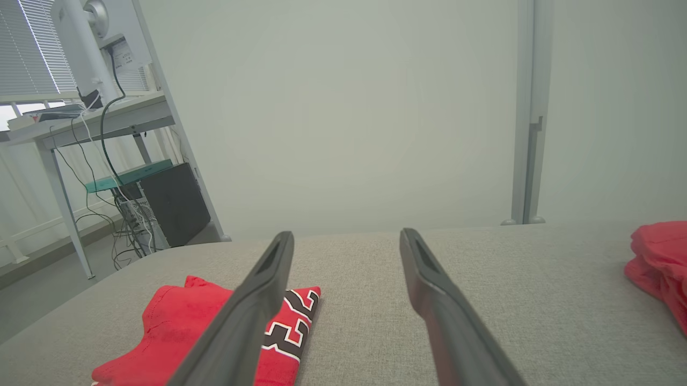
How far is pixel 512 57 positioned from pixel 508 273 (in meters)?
0.55

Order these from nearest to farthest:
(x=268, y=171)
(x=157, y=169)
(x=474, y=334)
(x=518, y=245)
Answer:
(x=474, y=334)
(x=518, y=245)
(x=268, y=171)
(x=157, y=169)

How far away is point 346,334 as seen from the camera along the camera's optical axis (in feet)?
0.92

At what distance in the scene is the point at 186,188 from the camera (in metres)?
1.72

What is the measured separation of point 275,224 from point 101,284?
0.48 m

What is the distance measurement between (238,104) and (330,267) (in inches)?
24.94

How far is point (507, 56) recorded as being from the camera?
0.59 m

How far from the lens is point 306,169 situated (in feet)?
2.67

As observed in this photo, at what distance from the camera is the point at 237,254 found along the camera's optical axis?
21.55 inches

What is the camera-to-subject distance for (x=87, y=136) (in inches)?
39.66

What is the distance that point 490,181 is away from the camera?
0.70 metres

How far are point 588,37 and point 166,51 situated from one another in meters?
1.09

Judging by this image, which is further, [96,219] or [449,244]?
[96,219]

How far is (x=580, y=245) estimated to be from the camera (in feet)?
1.15

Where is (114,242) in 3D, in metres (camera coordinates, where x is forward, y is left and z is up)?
(1.838, 1.617, -0.188)

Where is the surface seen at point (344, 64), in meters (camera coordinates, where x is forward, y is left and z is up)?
(0.683, -0.005, 0.395)

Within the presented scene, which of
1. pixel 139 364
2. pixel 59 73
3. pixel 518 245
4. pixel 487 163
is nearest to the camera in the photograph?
pixel 139 364

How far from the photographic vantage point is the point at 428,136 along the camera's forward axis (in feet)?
2.28

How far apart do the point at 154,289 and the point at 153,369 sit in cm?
26.9

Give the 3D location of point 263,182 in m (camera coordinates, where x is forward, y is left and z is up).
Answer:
(0.867, 0.260, 0.111)

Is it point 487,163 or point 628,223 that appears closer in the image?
point 628,223

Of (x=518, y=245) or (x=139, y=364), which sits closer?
(x=139, y=364)

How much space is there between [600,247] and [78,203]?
2671mm
